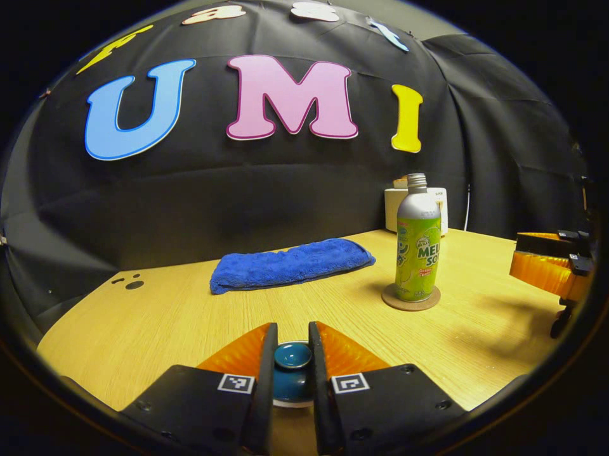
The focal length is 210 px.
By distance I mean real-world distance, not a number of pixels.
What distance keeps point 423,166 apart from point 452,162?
0.20 m

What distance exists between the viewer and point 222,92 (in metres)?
0.37

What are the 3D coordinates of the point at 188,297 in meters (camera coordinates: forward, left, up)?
(0.328, 0.224, -0.153)

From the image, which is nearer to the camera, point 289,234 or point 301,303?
point 301,303

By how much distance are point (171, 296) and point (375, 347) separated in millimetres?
381

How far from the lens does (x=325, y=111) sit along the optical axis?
471 millimetres

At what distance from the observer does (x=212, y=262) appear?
0.52m

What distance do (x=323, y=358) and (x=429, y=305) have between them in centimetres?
21.4

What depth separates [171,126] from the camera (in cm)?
35.4

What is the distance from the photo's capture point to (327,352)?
0.299ft

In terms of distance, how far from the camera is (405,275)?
23.6cm

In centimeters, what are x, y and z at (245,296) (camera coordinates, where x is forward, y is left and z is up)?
(33.7, 10.6, -14.0)

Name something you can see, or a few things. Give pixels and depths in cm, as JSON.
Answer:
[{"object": "bottle", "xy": [419, 250], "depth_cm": 21.7}, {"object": "folded blue towel", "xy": [290, 265], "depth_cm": 41.1}, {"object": "teal teacup lid", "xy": [293, 361], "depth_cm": 9.2}]

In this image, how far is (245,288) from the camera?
0.36 metres

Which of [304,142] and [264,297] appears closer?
[264,297]

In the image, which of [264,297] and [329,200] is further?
[329,200]

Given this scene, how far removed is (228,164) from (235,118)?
0.447 feet

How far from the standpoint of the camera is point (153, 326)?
0.21 metres
